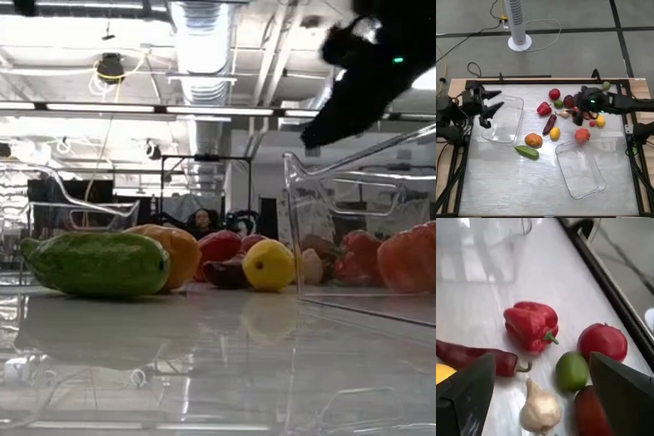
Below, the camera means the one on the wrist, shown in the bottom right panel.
[request] If I wanted my jaws lined up with the tomato at pixel (603, 341), how far would I slide sideways (cm)? Roughly is fine. Just the number. Positive means right.
[reply] 11
[request] Estimate how far from the lens the garlic at pixel (539, 408) is. In cm, please. Roughly is fine. Just the number.
[reply] 25
[request] How far must I push the gripper forward so the fingertips line up with the tomato at pixel (603, 341) (cm)? Roughly is fine. Just the number.
[reply] 16
[request] In the direction the gripper is pointing, how far off is the red pepper at pixel (531, 326) (cm)? Roughly is fine. Just the number.
[reply] 17
[request] What is the vertical displacement of the garlic at pixel (539, 408) from the gripper axis in the end effector's frame (cm)? Roughly is fine. Just the number. Positive means down.
[reply] 13
